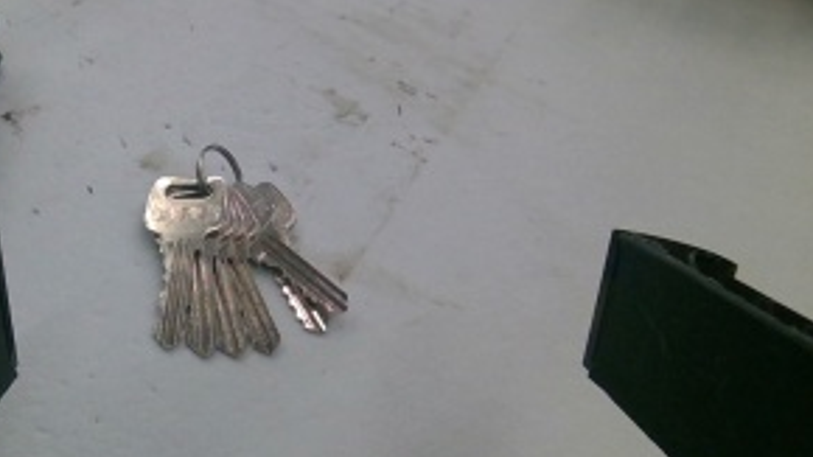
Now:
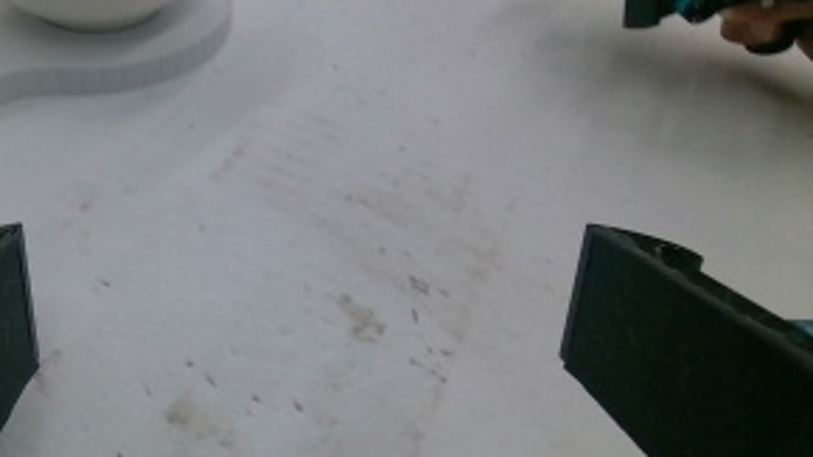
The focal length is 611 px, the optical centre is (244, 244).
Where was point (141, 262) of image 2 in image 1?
[128, 47]
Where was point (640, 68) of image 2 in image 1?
out of view
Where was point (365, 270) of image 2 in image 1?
[353, 72]
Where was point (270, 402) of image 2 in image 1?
[245, 161]
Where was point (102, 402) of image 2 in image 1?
[76, 147]
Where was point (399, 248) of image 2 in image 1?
[390, 59]
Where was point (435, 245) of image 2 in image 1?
[427, 60]
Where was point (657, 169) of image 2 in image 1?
[663, 24]
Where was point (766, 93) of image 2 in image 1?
out of view
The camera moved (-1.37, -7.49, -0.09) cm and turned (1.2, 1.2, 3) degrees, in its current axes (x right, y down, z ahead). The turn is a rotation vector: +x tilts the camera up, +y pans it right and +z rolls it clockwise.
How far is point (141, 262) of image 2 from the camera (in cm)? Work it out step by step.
In image 1: (128, 47)
Lens distortion: small
Corrected for the turn = (128, 47) rotated by (-1.2, -1.2, -3) degrees = (106, 67)
Shift in y = 67 - 262 = -195 px
Pixels from centre = 67 - 244 = -177 px
Depth = (focal length * move down - pixels from centre * move ahead) / shift = (611 * (-7.49) - (-177) * (-0.09)) / (-195) = (-4576.39 - 15.93) / (-195) = -4592.32 / (-195) = 23.6 cm
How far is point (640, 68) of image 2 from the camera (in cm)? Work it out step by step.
In image 1: out of view, so can't triangulate
Depth by eye ≈ 37.0 cm
